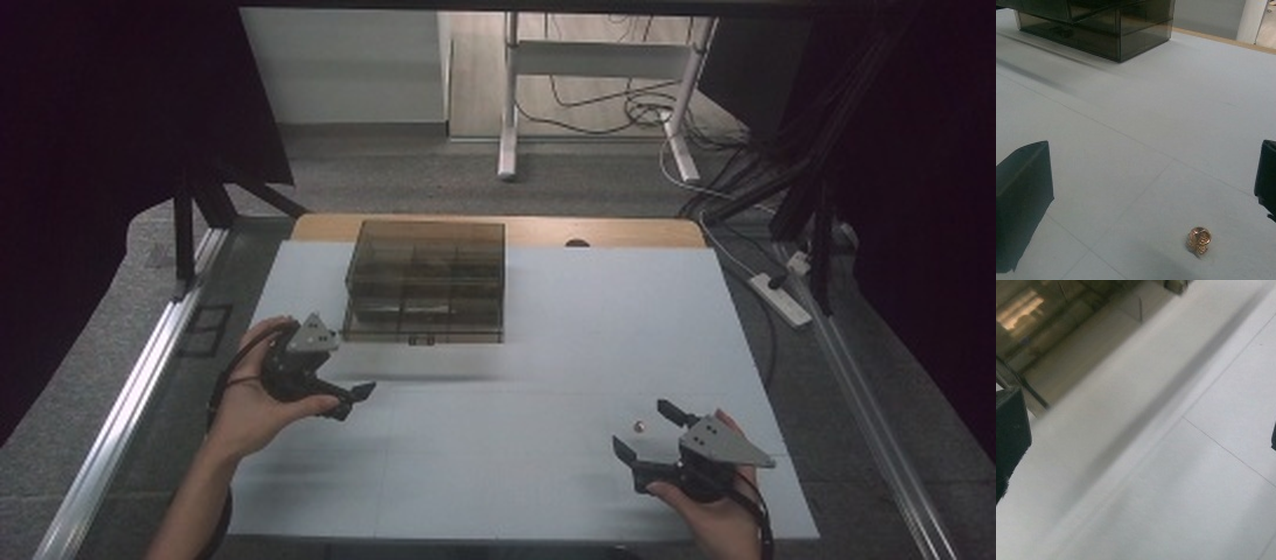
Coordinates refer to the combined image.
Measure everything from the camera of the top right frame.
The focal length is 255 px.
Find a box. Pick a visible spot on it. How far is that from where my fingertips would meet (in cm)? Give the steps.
Where the fingertips would meet: pixel (1150, 154), depth: about 11.2 cm
Box: pixel (1106, 22), depth: about 31.7 cm
Forward = object depth - fingertip depth = 31.7 - 11.2 = 20.5 cm
Right of the fingertips: about -4.0 cm
Down from the fingertips: about -15.3 cm
Distance = sqrt(forward^2 + right^2 + down^2) = sqrt(20.5^2 + (-4.0)^2 + (-15.3)^2) = 25.9 cm
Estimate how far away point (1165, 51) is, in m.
0.38
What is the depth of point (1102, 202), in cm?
16.5
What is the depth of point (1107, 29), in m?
0.32
